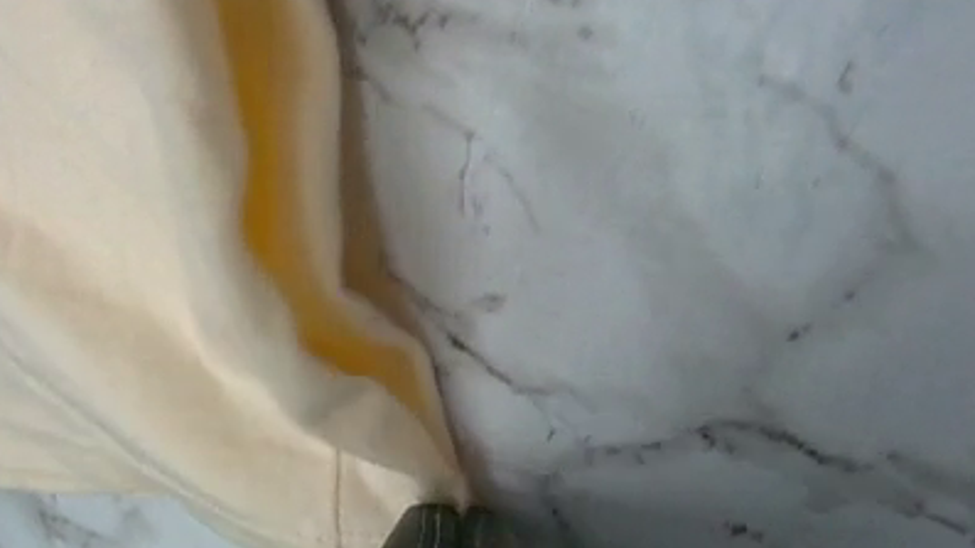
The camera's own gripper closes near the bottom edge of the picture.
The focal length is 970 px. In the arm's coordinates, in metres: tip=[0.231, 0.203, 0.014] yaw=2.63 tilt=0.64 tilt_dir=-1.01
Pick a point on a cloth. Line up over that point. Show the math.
Cloth: at (28, 82)
Spot straight below the gripper: (478, 514)
Error right in the picture: about -0.076 m
Error up in the picture: about 0.059 m
Picture right, in the arm's axes = (cos(yaw), sin(yaw)) = (cos(2.63), sin(2.63)) = (-0.872, 0.490)
Picture up, in the arm's axes = (-sin(yaw), cos(yaw)) = (-0.490, -0.872)
Move = error right * picture right + error up * picture up = -0.076 * (-0.872, 0.490) + 0.059 * (-0.490, -0.872) = (0.037, -0.089) m
Target = tip + move = (0.231, 0.203) + (0.037, -0.089) = (0.268, 0.114) m
Distance to move = sqrt(0.037^2 + (-0.089)^2) = 0.096 m
Lined up already (within 0.02 m)? 0.096 >= 0.02, so no
